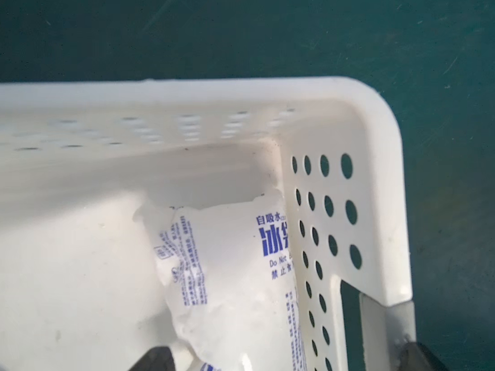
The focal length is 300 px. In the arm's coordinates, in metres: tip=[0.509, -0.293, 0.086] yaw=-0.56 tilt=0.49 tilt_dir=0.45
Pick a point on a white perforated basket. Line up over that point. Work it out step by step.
White perforated basket: pixel (9, 178)
Going straight down, the gripper lands at: (268, 295)
Offset right in the picture ≈ -0.104 m
Offset up in the picture ≈ 0.046 m
Picture right, in the arm's axes = (cos(yaw), sin(yaw)) = (cos(-0.56), sin(-0.56)) = (0.847, -0.531)
Picture up, in the arm's axes = (-sin(yaw), cos(yaw)) = (0.531, 0.847)
Move = offset right × picture right + offset up × picture up = -0.104 × (0.847, -0.531) + 0.046 × (0.531, 0.847) = (-0.064, 0.094) m
Target = tip + move = (0.509, -0.293) + (-0.064, 0.094) = (0.445, -0.199) m
Length of the move = √((-0.064)² + 0.094²) = 0.114 m
Lined up to begin with (within 0.02 m)? 0.114 ≥ 0.02, so no
